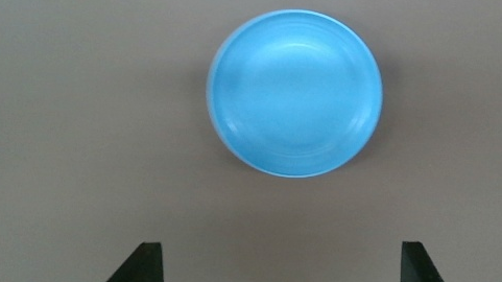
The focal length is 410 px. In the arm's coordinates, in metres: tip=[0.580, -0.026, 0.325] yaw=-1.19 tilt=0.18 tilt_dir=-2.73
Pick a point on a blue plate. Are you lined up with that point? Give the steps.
Blue plate: pixel (295, 87)
Where the gripper would land: (298, 77)
Gap right in the image ≈ -0.004 m
Gap up in the image ≈ -0.012 m
Image right, in the arm's axes = (cos(yaw), sin(yaw)) = (cos(-1.19), sin(-1.19)) = (0.372, -0.928)
Image up, in the arm's axes = (-sin(yaw), cos(yaw)) = (0.928, 0.372)
Move = gap right × image right + gap up × image up = -0.004 × (0.372, -0.928) + (-0.012) × (0.928, 0.372) = (-0.013, -0.001) m
Goal = tip + move = (0.580, -0.026) + (-0.013, -0.001) = (0.567, -0.027) m
Distance to move = √((-0.013)² + (-0.001)²) = 0.013 m
Lined up (within 0.02 m)? 0.013 < 0.02, so yes
